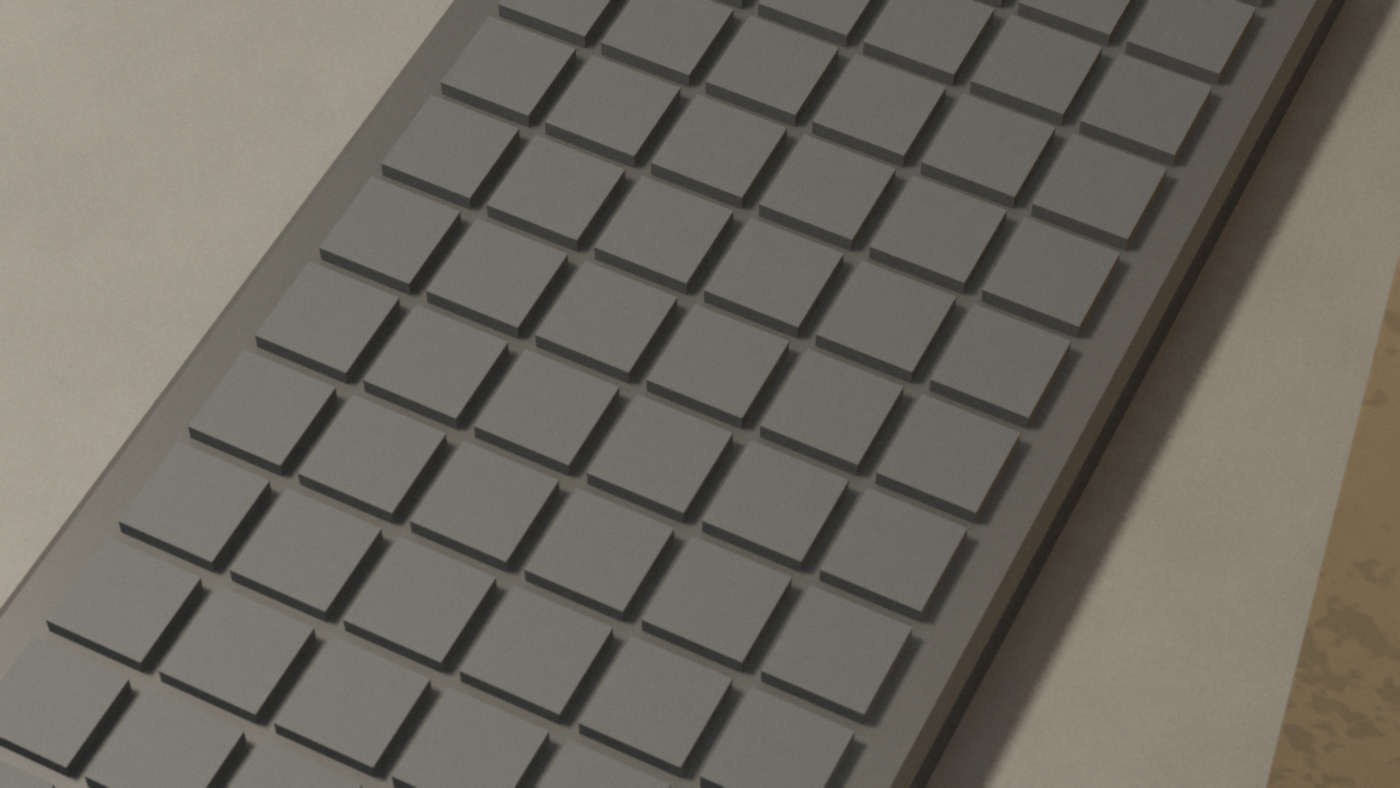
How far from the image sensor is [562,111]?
0.53 m

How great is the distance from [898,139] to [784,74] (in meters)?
0.02

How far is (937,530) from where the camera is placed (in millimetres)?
485

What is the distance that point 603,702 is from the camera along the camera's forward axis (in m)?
0.47

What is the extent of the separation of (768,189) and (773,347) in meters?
0.03

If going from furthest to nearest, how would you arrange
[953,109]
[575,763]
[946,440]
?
[953,109] > [946,440] > [575,763]

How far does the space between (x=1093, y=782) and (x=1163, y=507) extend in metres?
0.05

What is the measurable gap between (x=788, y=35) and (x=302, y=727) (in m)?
0.15

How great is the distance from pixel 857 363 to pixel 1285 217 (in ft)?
0.27

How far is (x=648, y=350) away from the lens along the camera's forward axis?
0.51 metres

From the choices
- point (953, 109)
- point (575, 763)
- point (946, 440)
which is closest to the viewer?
point (575, 763)

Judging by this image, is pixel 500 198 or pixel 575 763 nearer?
pixel 575 763

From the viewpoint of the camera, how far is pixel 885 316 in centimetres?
50.8

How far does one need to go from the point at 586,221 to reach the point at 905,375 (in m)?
0.06

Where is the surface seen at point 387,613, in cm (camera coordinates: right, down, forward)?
(-4.5, 3.1, 47.7)

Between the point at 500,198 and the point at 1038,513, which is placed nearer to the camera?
the point at 1038,513

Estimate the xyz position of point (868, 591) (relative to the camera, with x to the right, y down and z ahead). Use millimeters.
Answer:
(24, 28, 479)

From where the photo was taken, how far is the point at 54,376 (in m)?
0.52

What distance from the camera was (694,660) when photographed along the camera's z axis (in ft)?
1.56

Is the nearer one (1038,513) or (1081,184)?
(1038,513)

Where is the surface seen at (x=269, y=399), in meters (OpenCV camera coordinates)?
(-0.064, 0.001, 0.500)

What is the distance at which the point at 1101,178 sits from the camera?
0.52 m

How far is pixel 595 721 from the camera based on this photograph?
46.6cm
